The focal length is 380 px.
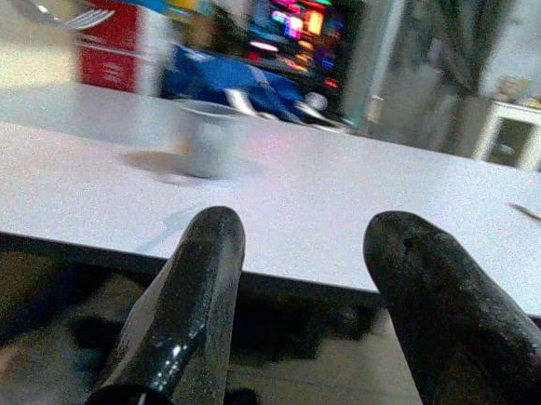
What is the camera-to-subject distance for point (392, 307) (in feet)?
0.290

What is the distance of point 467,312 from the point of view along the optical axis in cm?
6.2

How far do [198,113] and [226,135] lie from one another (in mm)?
43

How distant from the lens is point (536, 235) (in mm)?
538

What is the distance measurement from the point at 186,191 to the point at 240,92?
66.6 centimetres

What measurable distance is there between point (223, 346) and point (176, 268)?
0.017 metres

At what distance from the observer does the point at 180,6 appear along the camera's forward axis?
1087mm

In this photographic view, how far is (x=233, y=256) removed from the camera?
0.292 ft

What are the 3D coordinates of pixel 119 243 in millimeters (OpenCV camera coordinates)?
(-123, 33, 309)

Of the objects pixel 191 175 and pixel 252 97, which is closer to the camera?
pixel 191 175

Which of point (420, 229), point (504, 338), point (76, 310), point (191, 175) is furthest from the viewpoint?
point (76, 310)

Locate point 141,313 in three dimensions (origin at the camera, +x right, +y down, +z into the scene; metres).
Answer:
(-0.021, 0.018, 0.062)

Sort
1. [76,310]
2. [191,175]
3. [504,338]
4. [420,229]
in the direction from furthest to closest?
[76,310]
[191,175]
[420,229]
[504,338]

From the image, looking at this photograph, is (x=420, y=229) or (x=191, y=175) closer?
(x=420, y=229)

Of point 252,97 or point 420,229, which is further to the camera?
point 252,97

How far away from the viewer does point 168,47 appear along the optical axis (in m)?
1.051

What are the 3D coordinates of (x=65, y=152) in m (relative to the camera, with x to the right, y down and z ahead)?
(-0.257, -0.063, 0.477)

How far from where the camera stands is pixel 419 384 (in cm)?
7.5

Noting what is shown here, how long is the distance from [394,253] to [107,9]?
101.9 cm

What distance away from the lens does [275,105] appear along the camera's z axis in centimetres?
108.8

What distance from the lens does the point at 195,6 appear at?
1.126 m

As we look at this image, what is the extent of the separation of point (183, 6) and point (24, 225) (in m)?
0.981
